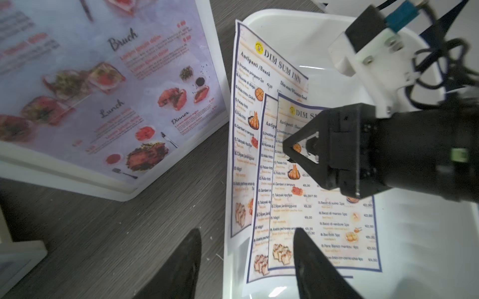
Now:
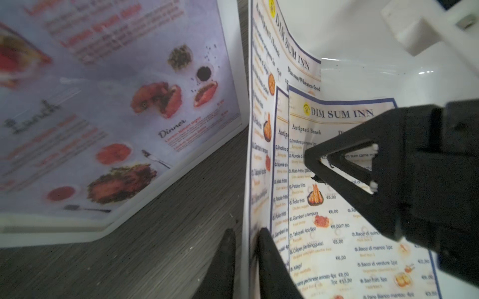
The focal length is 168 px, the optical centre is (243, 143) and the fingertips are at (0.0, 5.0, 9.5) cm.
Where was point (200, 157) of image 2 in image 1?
[198, 140]
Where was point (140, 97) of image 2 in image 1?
[163, 97]
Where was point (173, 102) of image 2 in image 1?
[181, 99]
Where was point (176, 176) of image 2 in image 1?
[182, 155]
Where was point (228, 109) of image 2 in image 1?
[217, 104]
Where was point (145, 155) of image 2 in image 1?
[162, 136]
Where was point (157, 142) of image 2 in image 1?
[170, 127]
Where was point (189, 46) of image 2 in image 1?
[191, 66]
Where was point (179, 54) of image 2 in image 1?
[185, 71]
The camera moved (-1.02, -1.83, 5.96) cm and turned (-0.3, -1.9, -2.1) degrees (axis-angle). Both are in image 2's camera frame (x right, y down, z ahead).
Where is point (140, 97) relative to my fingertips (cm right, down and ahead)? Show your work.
Same point in image 1: (163, 97)
Lens distortion: small
Without the rotation = (163, 97) rotated by (0.3, 1.9, 2.1) degrees = (171, 94)
Shift in x = 171 - 140 = 31 px
Pixels from centre = 171 - 243 = -72 px
Depth = (focal length * move right - pixels from centre * move ahead) / shift = (168 * (-1.02) - (-72) * 5.96) / 31 = (-171.36 - (-429.12)) / 31 = 257.76 / 31 = 8.3 cm
Right of the camera = (x - centre x) * depth / focal length = (140 - 243) * 8.3 / 168 = -5.1 cm
Down from the camera = (y - centre y) * depth / focal length = (97 - 143) * 8.3 / 168 = -2.3 cm
Offset = (right, down, depth) - fingertips = (-5.1, -2.3, 8.3) - (0.0, 5.0, 9.5) = (-5.1, -7.3, -1.2) cm
If I closed now, would that point be between the fingertips? no
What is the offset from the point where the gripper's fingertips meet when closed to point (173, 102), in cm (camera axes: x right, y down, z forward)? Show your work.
Same point in image 1: (181, 99)
Lens distortion: small
Without the rotation = (181, 99) rotated by (0.3, 1.9, 2.1) degrees = (189, 96)
Shift in x = 189 - 173 = 16 px
Pixels from centre = 189 - 243 = -54 px
Depth = (focal length * move right - pixels from centre * move ahead) / shift = (168 * (-1.02) - (-54) * 5.96) / 16 = (-171.36 - (-321.84)) / 16 = 150.48 / 16 = 9.4 cm
Right of the camera = (x - centre x) * depth / focal length = (173 - 243) * 9.4 / 168 = -3.9 cm
Down from the camera = (y - centre y) * depth / focal length = (102 - 143) * 9.4 / 168 = -2.3 cm
Offset = (right, down, depth) - fingertips = (-3.9, -2.3, 9.4) - (0.0, 5.0, 9.5) = (-3.9, -7.3, -0.1) cm
If I closed now, would that point be between the fingertips? no
